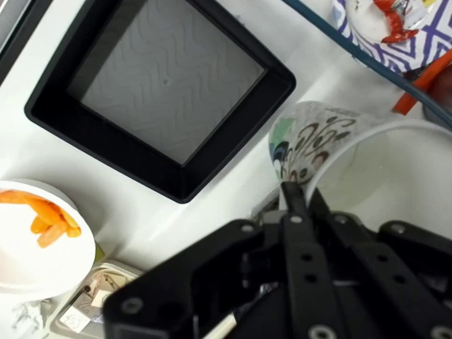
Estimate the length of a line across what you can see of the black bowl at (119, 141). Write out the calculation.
True size ≈ 17.1 cm
Edge pixels: (69, 29), (252, 136)
Size in the image = √((252 - 69)² + (136 - 29)²) = 212 px
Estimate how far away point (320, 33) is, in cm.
34.3
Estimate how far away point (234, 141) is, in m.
0.336
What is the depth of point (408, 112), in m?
0.406
